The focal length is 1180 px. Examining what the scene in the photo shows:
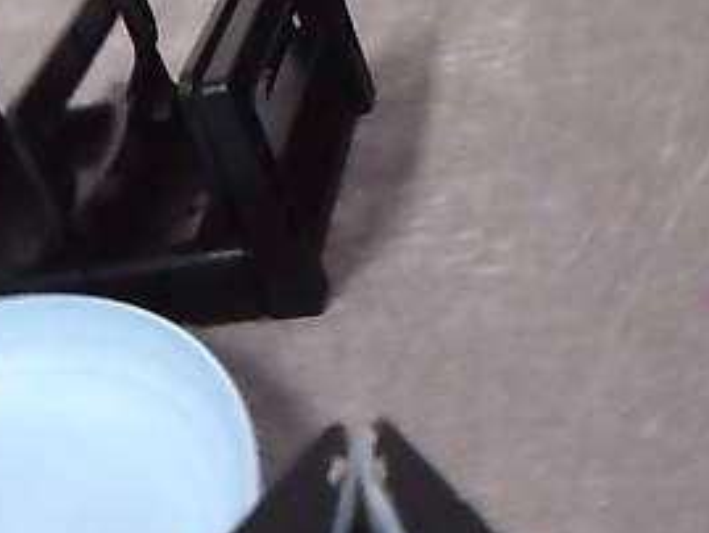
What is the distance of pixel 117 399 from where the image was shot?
13.40 inches

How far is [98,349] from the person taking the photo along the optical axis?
1.119 ft

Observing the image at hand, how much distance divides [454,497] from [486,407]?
0.622ft

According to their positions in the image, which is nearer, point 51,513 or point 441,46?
point 51,513

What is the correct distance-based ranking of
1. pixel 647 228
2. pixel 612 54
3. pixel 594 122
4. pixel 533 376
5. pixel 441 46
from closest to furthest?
1. pixel 533 376
2. pixel 647 228
3. pixel 594 122
4. pixel 612 54
5. pixel 441 46

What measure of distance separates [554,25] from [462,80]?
4.2 centimetres

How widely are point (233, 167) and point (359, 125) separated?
11.0cm

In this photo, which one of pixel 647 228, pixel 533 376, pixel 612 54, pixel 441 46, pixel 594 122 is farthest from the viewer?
pixel 441 46

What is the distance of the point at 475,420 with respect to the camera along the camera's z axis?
29.3cm

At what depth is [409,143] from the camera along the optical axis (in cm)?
39.8

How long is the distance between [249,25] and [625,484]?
0.156 meters

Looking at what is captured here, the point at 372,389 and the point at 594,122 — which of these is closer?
the point at 372,389

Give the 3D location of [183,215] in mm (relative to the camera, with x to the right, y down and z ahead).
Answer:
(-56, -17, 390)

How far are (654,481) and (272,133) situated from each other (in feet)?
0.461

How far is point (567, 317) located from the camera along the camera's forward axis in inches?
12.25

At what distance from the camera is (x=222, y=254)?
342 millimetres

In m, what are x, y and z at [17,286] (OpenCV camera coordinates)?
(-0.103, 0.006, 0.366)

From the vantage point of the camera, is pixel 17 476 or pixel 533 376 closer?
pixel 533 376

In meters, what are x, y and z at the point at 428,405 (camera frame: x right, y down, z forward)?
(0.019, 0.035, 0.303)

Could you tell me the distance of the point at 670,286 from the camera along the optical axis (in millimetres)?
308

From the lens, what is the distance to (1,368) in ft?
1.161

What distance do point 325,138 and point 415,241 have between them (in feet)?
0.175

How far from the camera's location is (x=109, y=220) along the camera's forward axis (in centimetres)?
38.5
